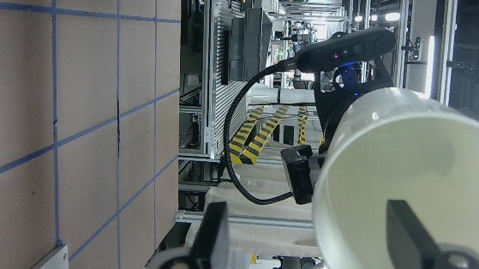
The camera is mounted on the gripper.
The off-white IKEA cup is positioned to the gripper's right.
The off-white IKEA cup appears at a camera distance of 252 mm.
